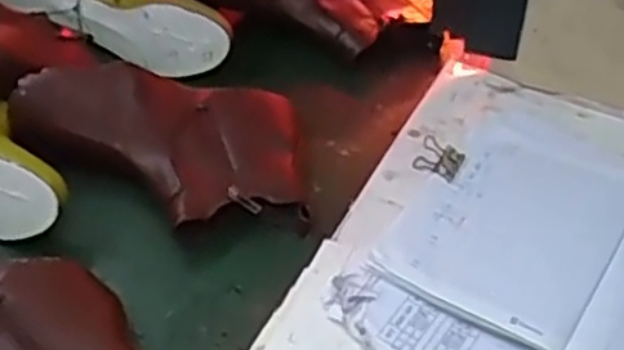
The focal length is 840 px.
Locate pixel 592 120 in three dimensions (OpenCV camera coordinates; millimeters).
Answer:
(259, -51, 771)

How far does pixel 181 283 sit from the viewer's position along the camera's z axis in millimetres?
683

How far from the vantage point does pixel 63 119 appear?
759mm

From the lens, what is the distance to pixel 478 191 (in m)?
0.69

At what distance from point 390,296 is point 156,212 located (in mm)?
226

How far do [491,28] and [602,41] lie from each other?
0.11 metres

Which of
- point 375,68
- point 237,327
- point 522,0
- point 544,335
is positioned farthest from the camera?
point 375,68

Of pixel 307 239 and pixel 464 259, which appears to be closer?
pixel 464 259

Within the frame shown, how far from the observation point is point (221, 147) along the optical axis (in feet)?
2.46

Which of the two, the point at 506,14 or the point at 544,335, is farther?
the point at 506,14

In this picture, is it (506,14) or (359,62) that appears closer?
(506,14)

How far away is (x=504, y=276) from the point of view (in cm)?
62.4

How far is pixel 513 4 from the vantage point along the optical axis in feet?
2.47

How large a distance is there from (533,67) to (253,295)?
0.34m

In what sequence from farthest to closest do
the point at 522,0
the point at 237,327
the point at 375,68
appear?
the point at 375,68 → the point at 522,0 → the point at 237,327

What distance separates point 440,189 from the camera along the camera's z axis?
689mm

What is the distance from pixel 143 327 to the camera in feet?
2.14

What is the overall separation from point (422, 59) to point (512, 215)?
25.9 cm

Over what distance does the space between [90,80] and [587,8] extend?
447mm

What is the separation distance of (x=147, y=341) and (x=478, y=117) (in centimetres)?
35.0

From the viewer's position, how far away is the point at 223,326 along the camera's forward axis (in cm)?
65.2

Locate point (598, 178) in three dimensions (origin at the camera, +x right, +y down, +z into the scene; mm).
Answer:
(239, 3, 698)

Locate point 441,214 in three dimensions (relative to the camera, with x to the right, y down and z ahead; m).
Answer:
(0.104, 0.031, 0.674)
